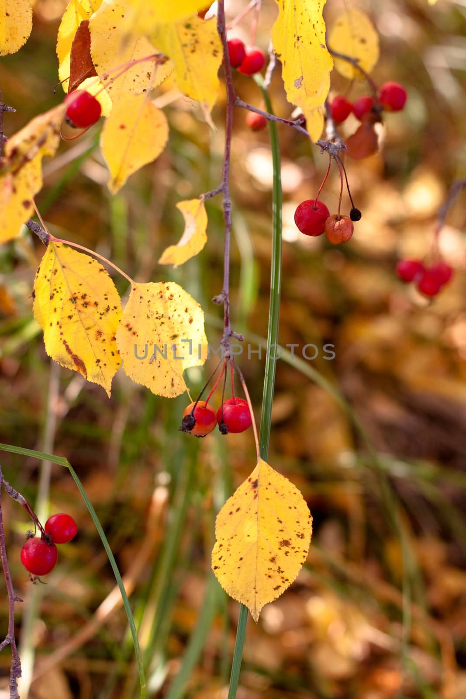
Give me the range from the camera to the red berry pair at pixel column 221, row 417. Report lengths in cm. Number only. 25.0
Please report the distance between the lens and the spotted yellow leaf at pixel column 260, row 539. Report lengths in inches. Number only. 9.0
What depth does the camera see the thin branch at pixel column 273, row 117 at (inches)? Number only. 9.4
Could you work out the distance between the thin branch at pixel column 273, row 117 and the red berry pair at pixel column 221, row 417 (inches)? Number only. 3.7
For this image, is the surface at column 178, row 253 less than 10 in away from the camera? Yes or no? yes
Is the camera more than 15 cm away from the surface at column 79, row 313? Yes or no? yes
